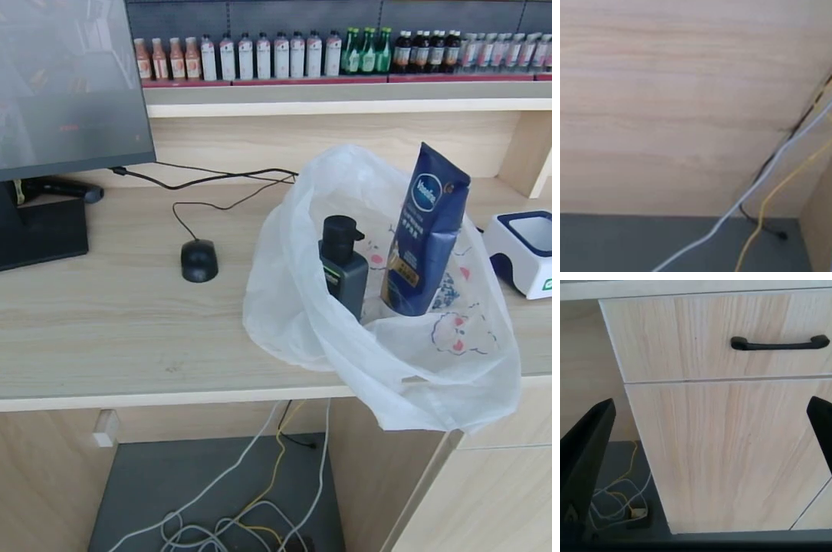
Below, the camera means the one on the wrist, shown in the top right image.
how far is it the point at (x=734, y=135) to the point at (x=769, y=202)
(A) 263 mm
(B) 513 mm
(A) 263 mm
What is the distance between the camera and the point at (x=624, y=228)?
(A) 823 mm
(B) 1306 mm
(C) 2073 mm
(B) 1306 mm
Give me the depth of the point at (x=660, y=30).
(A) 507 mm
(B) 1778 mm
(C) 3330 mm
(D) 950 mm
(D) 950 mm
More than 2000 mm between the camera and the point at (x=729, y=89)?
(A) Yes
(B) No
(B) No
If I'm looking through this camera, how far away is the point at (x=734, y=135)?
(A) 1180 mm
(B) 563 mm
(A) 1180 mm
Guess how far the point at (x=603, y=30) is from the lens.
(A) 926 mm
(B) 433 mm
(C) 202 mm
(A) 926 mm
